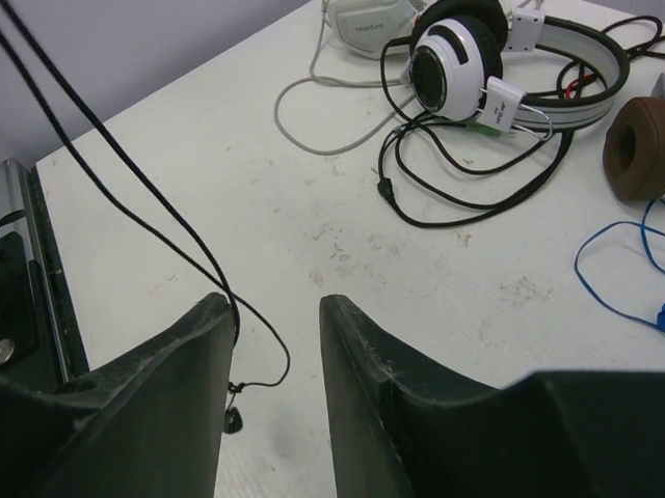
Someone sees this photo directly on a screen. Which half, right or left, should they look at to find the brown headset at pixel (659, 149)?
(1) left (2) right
2
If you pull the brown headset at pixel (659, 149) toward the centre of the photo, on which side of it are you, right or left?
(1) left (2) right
1
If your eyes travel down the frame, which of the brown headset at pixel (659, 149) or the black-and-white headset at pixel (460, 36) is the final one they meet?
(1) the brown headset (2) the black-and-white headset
1
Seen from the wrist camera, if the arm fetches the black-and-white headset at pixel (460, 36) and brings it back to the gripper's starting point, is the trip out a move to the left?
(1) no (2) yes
1
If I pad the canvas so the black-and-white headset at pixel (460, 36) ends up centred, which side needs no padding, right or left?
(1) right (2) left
2
